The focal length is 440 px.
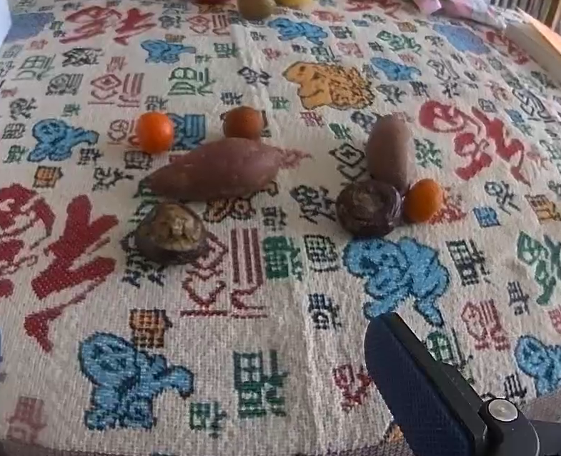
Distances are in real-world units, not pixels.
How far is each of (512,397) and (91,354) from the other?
24.9 centimetres

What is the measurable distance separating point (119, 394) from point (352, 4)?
62.2 cm

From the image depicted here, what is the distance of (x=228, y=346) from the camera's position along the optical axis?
9.20 inches

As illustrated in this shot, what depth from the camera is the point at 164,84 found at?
39.3cm

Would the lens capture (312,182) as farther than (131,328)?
Yes

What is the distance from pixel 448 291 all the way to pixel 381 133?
0.129 meters

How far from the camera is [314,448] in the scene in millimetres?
202

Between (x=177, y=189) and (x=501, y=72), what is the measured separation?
486 mm

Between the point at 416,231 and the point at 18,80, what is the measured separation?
40.0cm

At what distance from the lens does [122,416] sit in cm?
19.7

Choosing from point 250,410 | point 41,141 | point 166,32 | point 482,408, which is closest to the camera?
point 482,408

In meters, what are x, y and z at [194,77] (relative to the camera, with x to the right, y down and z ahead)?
(-0.081, -0.147, 0.408)

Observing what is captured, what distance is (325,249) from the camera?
288 mm

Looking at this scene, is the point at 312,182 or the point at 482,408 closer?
the point at 482,408

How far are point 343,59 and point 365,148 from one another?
0.181 meters

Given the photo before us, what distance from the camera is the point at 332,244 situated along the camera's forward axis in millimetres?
292

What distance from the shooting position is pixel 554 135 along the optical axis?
1.457 feet

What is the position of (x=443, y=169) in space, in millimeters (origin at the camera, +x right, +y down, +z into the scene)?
(144, -47, 364)

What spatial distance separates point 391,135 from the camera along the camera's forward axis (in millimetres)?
326

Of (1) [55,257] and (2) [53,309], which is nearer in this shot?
(2) [53,309]

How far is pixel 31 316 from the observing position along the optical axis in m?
0.220

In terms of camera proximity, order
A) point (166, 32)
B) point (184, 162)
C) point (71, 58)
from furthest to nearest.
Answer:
1. point (166, 32)
2. point (71, 58)
3. point (184, 162)

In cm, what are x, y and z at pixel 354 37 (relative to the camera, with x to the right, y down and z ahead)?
(10.3, -23.7, 52.3)
